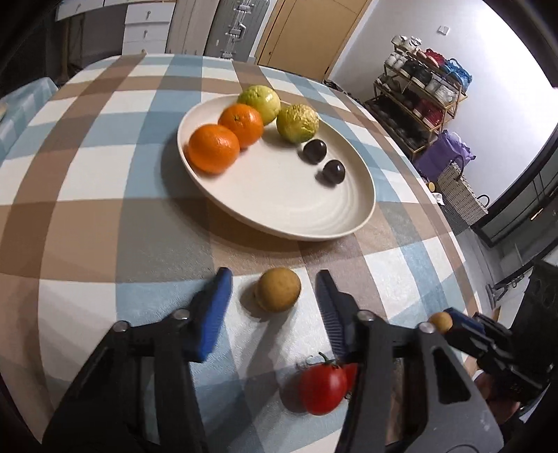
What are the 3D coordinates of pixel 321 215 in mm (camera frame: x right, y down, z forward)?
(49, -3, 214)

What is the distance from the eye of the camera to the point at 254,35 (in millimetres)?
1378

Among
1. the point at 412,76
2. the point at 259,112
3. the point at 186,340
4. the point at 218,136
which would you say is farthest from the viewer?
the point at 412,76

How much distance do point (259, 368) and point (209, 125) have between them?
19.8 cm

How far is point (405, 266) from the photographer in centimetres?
22.8

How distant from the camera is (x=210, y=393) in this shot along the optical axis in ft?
0.319

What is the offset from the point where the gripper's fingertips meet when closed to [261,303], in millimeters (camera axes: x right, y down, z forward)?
(-8, 22, 5)

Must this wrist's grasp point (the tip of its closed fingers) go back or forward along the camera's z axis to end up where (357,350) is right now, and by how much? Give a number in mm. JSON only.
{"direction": "back", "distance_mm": 69}

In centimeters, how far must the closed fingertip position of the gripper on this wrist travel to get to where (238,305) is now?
3.7

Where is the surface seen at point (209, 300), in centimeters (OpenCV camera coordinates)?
(-2.7, 3.5, 8.5)

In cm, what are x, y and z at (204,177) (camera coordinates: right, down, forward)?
(-6.2, -3.7, 18.3)

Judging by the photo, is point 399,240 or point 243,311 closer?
point 243,311

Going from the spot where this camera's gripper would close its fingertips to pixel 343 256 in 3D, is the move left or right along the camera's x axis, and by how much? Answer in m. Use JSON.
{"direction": "right", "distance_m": 0.068}

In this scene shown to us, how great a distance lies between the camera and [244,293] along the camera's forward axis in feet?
0.482

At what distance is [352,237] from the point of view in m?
0.219

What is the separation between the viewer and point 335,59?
2281 millimetres

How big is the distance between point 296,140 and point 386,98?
2.096 metres

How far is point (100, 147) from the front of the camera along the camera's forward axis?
16.6cm

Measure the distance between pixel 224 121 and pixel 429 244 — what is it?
1.123ft

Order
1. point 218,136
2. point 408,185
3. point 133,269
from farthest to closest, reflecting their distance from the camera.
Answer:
point 408,185, point 218,136, point 133,269

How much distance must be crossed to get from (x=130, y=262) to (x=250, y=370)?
0.111 m

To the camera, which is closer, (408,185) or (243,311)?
(243,311)

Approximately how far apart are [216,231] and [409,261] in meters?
0.239

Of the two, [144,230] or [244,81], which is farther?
[244,81]

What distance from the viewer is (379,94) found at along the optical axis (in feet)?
5.887

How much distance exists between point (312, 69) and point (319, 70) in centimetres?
11.5

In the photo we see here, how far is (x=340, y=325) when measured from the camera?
0.240ft
